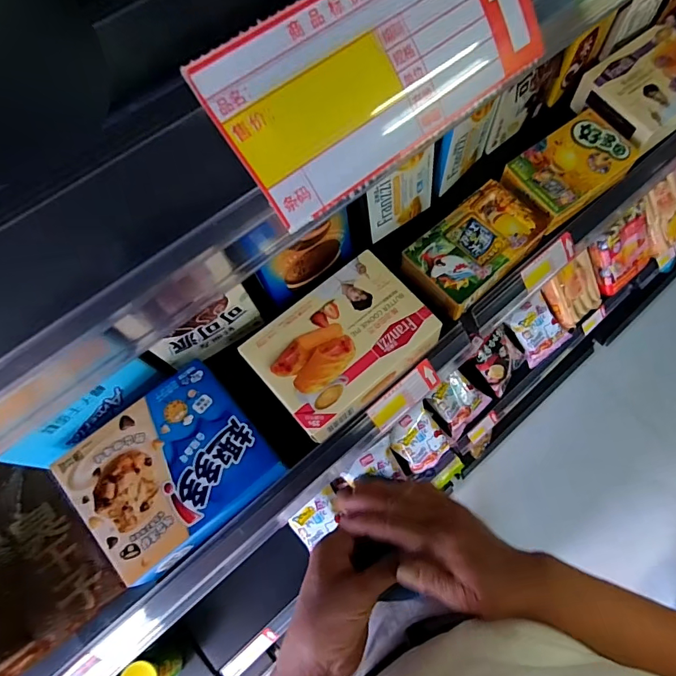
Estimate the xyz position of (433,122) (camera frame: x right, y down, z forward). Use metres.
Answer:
(0.027, -0.057, 0.120)

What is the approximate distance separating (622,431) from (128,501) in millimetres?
1894

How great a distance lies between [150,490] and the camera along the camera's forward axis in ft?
1.339

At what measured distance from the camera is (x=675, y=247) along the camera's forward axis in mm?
1126

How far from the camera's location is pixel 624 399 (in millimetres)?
1705

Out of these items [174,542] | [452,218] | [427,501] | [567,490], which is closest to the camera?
[427,501]

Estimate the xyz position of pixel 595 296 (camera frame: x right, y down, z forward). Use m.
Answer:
(0.681, -0.108, 1.075)

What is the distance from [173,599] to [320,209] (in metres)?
0.456

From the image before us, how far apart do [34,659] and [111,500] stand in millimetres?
152

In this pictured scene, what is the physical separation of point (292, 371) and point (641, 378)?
186.4 centimetres

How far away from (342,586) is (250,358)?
9.08 inches

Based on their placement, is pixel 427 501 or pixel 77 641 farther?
pixel 77 641

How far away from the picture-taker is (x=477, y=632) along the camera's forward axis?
301 mm

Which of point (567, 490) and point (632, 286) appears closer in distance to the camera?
point (632, 286)

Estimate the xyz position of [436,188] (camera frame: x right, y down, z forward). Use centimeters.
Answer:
(12.6, -18.1, 54.3)

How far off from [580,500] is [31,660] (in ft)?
6.185

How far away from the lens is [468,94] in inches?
4.83

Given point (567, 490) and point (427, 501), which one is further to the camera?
point (567, 490)

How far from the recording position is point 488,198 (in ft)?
1.684

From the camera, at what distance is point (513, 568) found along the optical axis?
32.4cm

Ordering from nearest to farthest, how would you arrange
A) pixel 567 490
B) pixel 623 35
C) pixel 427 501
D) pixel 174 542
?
1. pixel 427 501
2. pixel 174 542
3. pixel 623 35
4. pixel 567 490

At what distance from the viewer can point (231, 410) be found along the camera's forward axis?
0.429 m

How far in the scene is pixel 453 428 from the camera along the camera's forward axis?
99.7 centimetres
